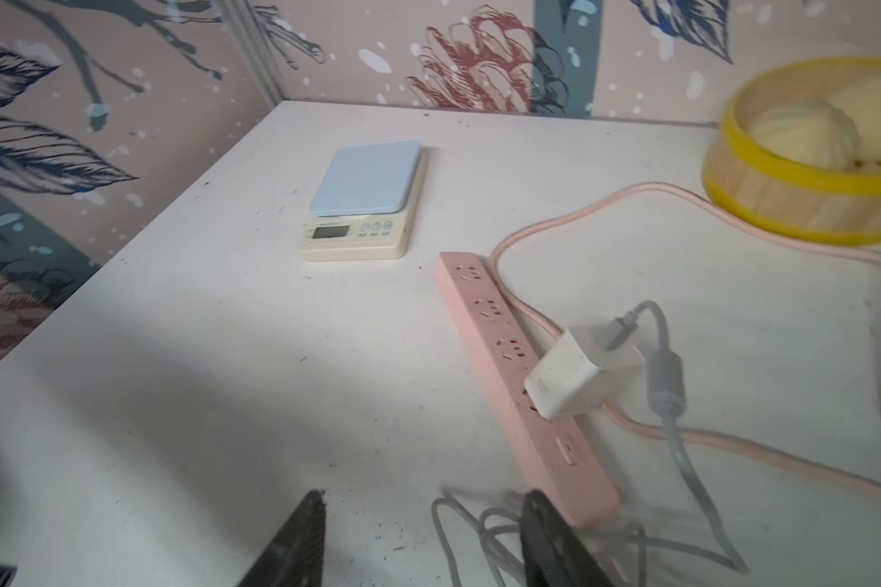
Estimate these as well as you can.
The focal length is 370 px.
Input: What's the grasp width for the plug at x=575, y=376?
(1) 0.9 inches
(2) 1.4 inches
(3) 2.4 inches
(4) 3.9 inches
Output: 3
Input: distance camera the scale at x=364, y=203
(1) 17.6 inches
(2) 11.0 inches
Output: 1
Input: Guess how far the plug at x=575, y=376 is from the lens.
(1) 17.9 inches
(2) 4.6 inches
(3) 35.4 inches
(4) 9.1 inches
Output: 4
